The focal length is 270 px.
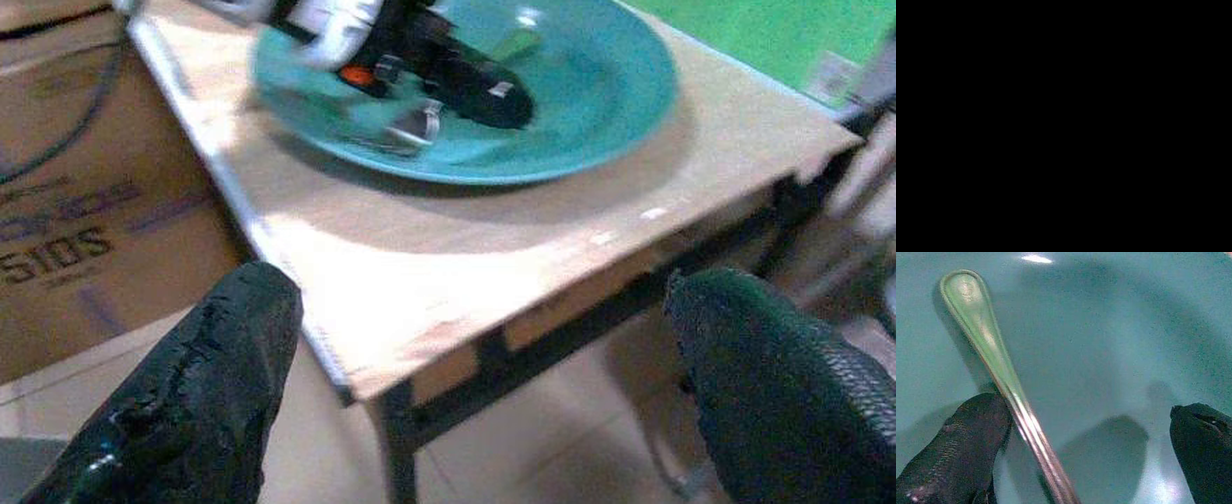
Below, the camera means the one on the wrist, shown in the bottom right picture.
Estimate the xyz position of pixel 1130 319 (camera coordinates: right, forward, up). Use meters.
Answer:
(0.030, 0.123, 0.026)

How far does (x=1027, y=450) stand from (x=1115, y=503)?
0.121 feet

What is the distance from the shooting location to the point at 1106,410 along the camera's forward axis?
0.111 m

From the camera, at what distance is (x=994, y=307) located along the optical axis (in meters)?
0.116

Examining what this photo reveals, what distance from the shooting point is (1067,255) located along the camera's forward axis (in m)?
0.120

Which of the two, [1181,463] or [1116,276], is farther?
[1116,276]

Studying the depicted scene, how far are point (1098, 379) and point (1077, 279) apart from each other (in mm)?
46

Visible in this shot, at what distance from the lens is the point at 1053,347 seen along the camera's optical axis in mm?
117

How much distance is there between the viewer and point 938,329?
0.357 feet

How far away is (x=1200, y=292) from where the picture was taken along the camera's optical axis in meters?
0.118

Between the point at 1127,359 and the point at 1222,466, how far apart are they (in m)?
0.060

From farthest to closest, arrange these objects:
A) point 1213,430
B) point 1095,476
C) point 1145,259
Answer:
point 1145,259 > point 1095,476 > point 1213,430

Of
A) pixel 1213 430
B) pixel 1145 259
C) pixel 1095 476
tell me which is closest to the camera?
pixel 1213 430

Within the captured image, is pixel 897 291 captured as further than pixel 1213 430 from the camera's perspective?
Yes

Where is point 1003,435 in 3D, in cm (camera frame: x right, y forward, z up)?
(-2.1, 9.2, -2.0)

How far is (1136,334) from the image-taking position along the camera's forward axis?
0.123 metres

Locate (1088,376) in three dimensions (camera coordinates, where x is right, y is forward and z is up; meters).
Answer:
(0.010, 0.115, 0.000)

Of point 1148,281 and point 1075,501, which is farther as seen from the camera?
point 1148,281

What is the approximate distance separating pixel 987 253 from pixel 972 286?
0.018 m

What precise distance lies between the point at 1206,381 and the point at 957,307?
106 mm

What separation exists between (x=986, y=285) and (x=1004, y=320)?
0.016 m

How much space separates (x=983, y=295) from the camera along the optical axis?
10.8 cm

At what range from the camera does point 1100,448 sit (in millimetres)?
103
